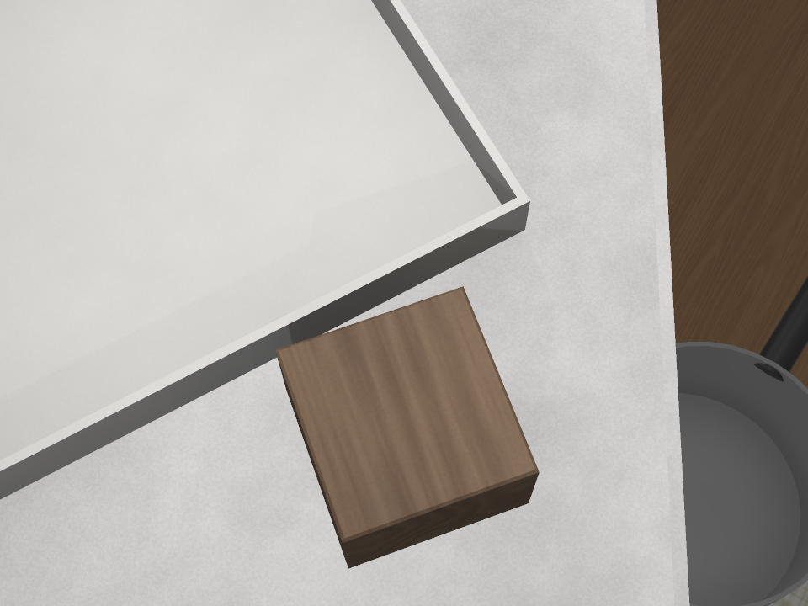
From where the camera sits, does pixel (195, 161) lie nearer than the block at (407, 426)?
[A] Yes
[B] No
[B] No

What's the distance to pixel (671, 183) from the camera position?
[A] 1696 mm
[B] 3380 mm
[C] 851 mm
[A] 1696 mm

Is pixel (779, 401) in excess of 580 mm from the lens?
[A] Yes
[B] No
[A] Yes

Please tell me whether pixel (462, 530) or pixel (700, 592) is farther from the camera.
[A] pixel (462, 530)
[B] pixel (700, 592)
[B] pixel (700, 592)

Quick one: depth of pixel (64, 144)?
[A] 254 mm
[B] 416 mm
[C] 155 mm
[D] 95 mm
[B] 416 mm

